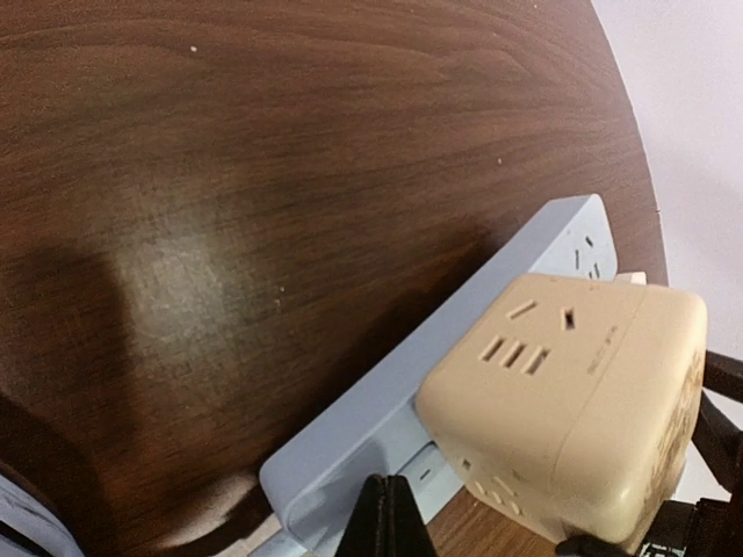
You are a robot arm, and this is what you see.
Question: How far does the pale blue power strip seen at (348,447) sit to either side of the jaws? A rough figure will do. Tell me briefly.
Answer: 1 cm to the left or so.

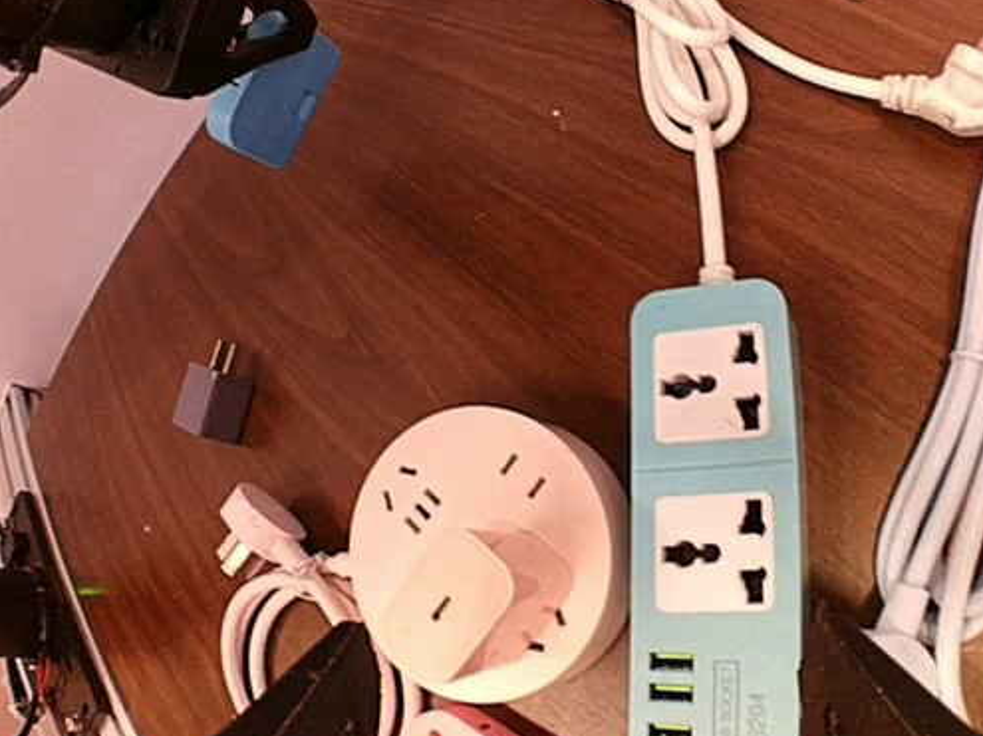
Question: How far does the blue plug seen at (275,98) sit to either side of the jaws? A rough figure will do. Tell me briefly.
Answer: 14 cm to the left or so.

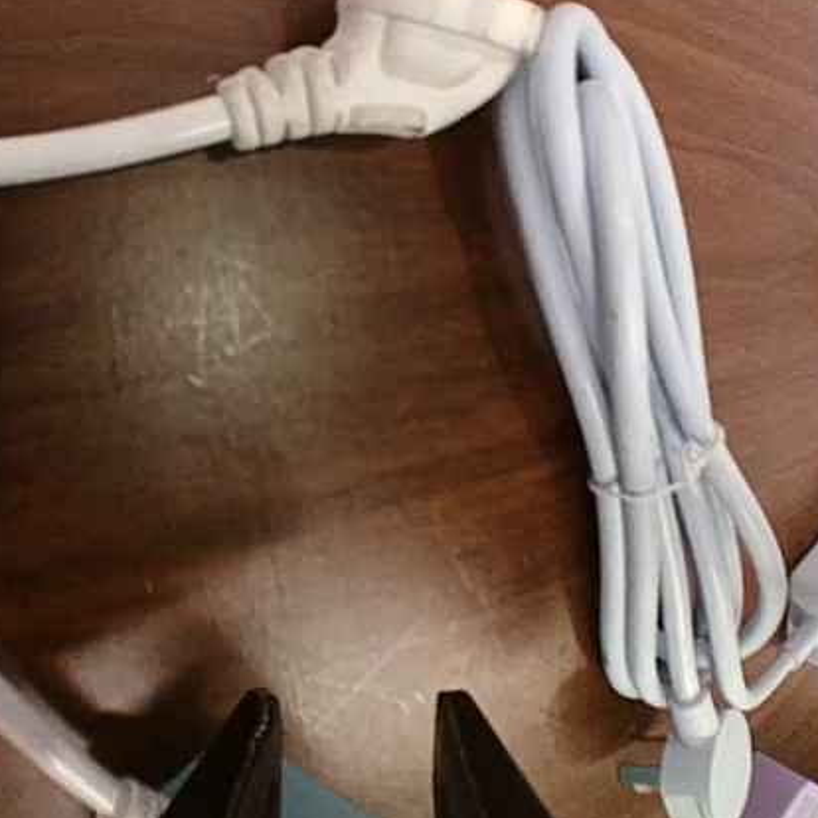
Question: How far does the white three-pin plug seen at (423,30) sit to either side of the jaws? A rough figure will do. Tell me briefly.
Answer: 1 cm to the right or so.

